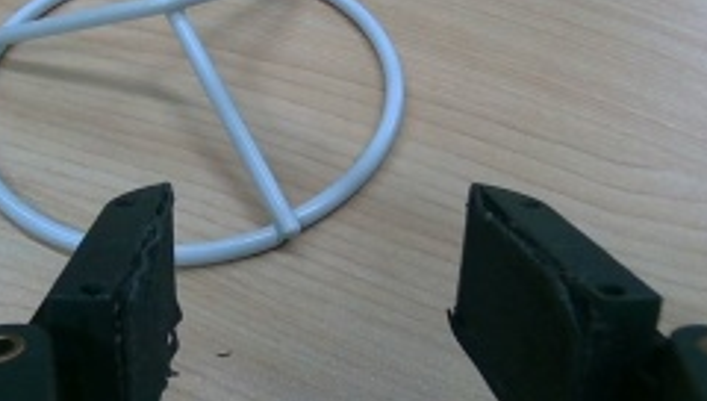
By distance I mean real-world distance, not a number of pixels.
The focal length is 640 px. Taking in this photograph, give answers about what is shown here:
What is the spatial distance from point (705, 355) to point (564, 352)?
14 mm

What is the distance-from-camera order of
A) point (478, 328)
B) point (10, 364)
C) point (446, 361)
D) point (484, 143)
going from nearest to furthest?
1. point (10, 364)
2. point (478, 328)
3. point (446, 361)
4. point (484, 143)

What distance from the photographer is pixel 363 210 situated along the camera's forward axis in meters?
0.175

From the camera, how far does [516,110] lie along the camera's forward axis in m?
0.203

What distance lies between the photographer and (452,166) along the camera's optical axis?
0.614 ft

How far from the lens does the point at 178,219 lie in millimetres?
166

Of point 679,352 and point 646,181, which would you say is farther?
point 646,181

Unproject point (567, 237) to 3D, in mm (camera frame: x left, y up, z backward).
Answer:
(-27, -5, -87)

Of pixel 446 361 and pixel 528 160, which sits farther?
pixel 528 160

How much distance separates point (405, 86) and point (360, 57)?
19mm

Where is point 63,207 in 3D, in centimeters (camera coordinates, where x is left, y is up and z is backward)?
(7.8, -0.2, -16.4)

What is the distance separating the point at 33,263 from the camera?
6.04 inches

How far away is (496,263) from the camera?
0.306 feet

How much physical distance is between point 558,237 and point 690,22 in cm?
18.8

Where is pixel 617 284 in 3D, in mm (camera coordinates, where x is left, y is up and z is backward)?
(-29, -9, -76)

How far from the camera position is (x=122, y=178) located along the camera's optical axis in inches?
6.79

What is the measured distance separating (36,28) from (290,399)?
0.134m

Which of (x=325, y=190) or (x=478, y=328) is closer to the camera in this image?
(x=478, y=328)

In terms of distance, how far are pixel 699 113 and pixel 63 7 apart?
211 millimetres

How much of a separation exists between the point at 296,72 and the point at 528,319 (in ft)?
0.455

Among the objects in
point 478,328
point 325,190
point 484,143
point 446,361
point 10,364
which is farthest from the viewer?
point 484,143

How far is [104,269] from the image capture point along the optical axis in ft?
0.240

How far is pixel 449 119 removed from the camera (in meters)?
0.198
